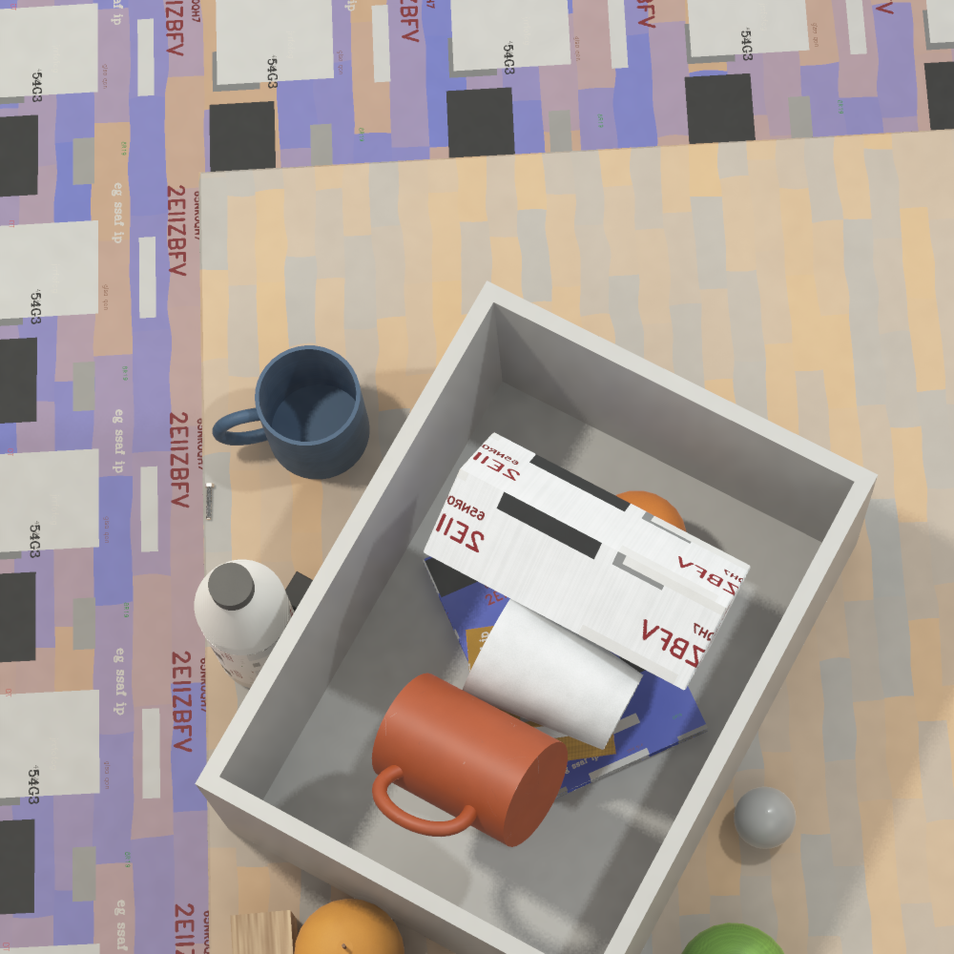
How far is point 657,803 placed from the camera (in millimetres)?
1988

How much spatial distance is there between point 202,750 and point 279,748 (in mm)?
1000

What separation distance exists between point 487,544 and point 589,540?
0.233 ft

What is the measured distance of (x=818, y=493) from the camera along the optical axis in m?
1.942

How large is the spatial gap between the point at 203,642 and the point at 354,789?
1.009 meters

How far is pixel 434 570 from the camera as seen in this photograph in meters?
2.035

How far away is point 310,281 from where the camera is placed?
2.121 metres

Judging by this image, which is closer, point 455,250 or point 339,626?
point 339,626

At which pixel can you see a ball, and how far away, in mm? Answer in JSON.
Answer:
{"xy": [764, 818], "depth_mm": 1941}

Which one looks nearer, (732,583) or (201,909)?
(732,583)

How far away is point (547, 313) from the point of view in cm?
192.4

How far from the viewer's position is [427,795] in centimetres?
183.5

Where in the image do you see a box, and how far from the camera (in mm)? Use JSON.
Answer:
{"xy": [586, 559], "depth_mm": 1833}

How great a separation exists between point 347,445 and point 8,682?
3.500 feet

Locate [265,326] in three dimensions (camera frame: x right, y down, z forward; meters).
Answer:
(-0.160, -0.114, 2.112)

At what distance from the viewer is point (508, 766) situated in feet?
5.913

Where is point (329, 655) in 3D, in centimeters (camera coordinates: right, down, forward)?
(-10.4, 12.7, 198.0)

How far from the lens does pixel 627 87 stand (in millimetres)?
3158

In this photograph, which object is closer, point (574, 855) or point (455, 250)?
point (574, 855)
